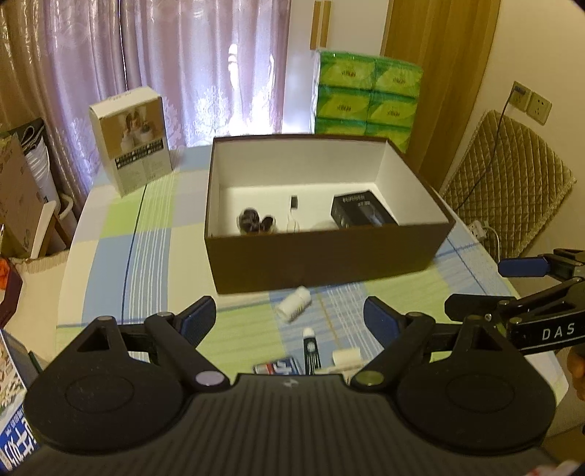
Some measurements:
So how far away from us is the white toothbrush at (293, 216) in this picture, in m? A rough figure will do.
0.49 m

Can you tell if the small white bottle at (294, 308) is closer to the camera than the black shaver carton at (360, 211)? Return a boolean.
true

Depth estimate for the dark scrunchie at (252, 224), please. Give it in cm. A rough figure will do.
42 cm

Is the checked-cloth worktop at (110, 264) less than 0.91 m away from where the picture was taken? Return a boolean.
true

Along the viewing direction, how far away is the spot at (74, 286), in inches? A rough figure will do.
13 in

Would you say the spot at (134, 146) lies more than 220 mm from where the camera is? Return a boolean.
true

